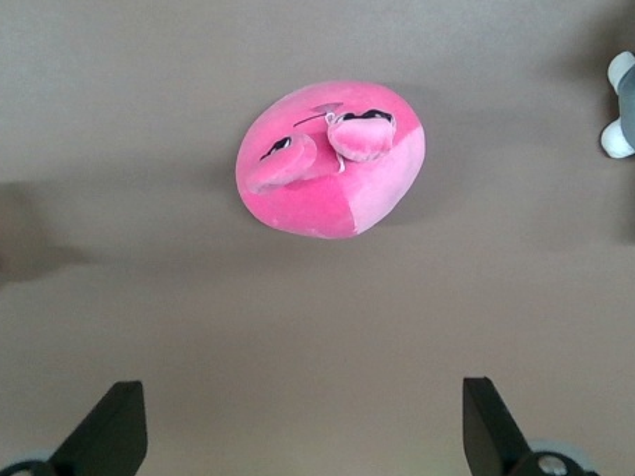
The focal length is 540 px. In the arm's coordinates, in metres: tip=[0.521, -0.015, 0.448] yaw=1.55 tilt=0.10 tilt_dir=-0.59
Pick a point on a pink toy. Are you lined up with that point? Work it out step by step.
Pink toy: at (331, 162)
Spot straight below the gripper: (344, 190)
Offset right in the picture ≈ -0.010 m
Offset up in the picture ≈ 0.027 m
Picture right, in the arm's axes = (cos(yaw), sin(yaw)) = (cos(1.55), sin(1.55)) = (0.021, 1.000)
Picture up, in the arm's axes = (-sin(yaw), cos(yaw)) = (-1.000, 0.021)
Move = offset right · picture right + offset up · picture up = -0.010 · (0.021, 1.000) + 0.027 · (-1.000, 0.021) = (-0.027, -0.009) m
Target = tip + move = (0.521, -0.015) + (-0.027, -0.009) = (0.494, -0.024) m
Distance to move = √((-0.027)² + (-0.009)²) = 0.028 m
Lined up (within 0.02 m)? 0.028 ≥ 0.02, so no
